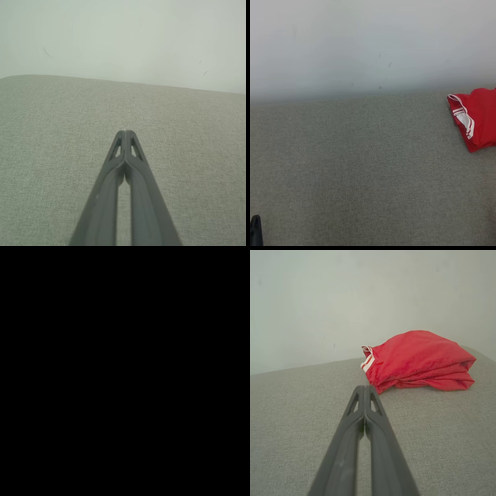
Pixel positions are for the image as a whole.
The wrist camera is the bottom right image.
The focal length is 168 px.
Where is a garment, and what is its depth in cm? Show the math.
Position in the image: (418, 361)
Edge pixels: (361, 363), (476, 358)
Size in the image = √((476 − 361)² + (363 − 358)²) = 115 px
Physical size ≈ 21.0 cm
Distance = focal length × physical size ÷ size in the image = 168 × 21.0 ÷ 115 = 30.7 cm
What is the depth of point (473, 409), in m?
0.272
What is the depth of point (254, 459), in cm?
23.3
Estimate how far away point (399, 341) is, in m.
0.346
